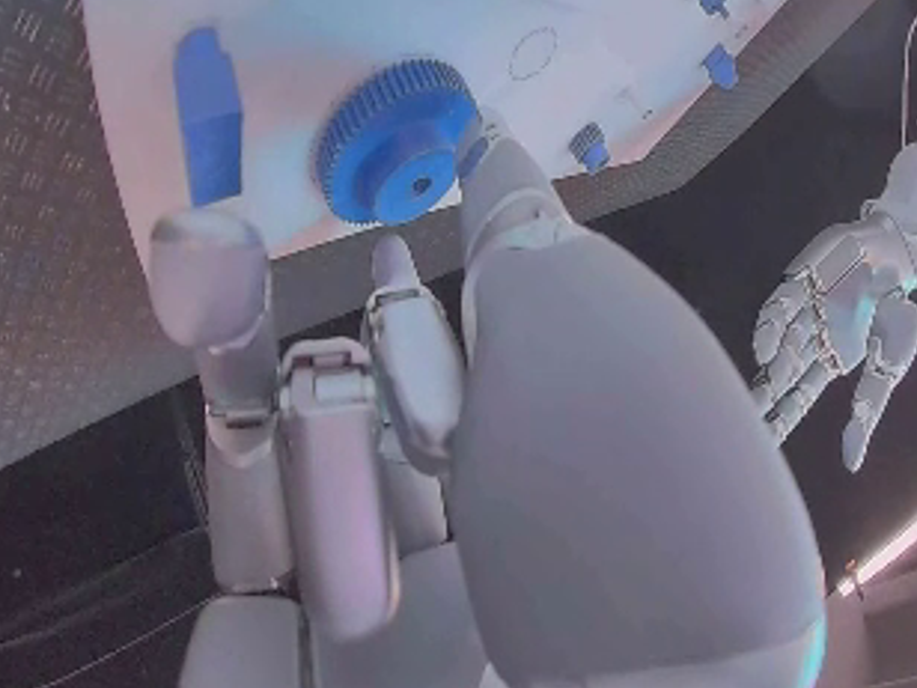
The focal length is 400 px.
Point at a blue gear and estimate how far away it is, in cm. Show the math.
Position in the image: (397, 144)
Edge pixels: (331, 209), (462, 79)
Apparent span = sqrt((462 - 331)^2 + (209 - 79)^2) = 185 px
Actual span: about 5.4 cm
Depth = focal length * actual span / apparent span = 400 * 5.4 / 185 = 11.7 cm
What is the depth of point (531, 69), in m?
0.16
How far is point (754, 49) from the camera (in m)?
0.31
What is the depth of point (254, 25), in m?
0.07
